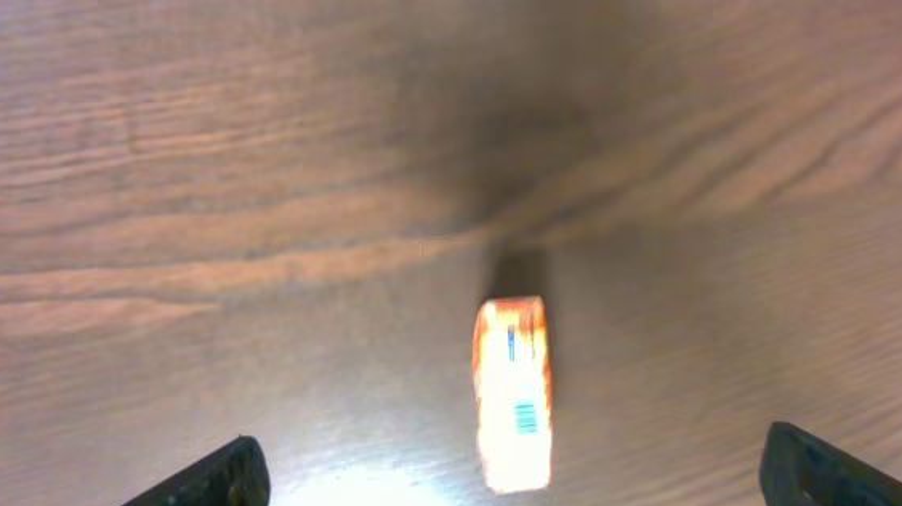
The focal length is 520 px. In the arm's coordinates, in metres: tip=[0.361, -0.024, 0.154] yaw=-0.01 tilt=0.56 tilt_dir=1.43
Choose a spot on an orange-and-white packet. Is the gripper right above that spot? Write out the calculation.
Orange-and-white packet: pixel (510, 341)
Spot straight below the gripper: (481, 410)
Error right in the picture ≈ 0.011 m
Error up in the picture ≈ 0.027 m
Picture right, in the arm's axes = (cos(yaw), sin(yaw)) = (cos(-0.01), sin(-0.01)) = (1.000, -0.010)
Picture up, in the arm's axes = (-sin(yaw), cos(yaw)) = (0.010, 1.000)
Move = error right × picture right + error up × picture up = 0.011 × (1.000, -0.010) + 0.027 × (0.010, 1.000) = (0.011, 0.027) m
Target = tip + move = (0.361, -0.024) + (0.011, 0.027) = (0.372, 0.003) m
Length of the move = √(0.011² + 0.027²) = 0.029 m
Lined up (within 0.02 m)? 0.029 ≥ 0.02, so no
